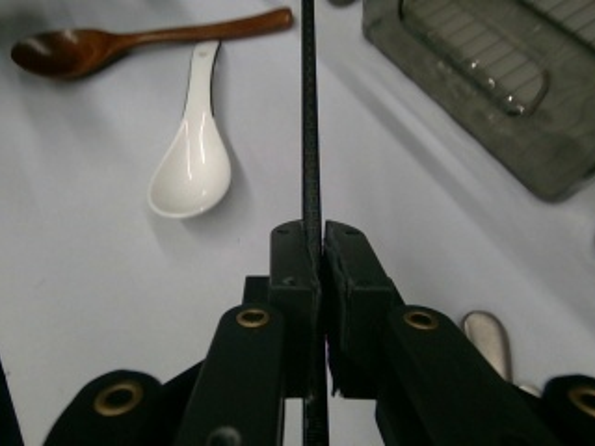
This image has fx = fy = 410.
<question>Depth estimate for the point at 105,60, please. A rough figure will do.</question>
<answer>0.25 meters</answer>
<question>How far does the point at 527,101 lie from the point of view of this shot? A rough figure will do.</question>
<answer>0.17 meters</answer>
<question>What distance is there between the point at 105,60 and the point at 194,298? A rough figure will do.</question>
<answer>0.17 meters</answer>
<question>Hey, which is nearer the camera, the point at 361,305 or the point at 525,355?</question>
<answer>the point at 361,305</answer>
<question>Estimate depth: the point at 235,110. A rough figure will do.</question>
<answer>0.24 meters</answer>
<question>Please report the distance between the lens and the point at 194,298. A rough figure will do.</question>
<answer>0.19 meters</answer>
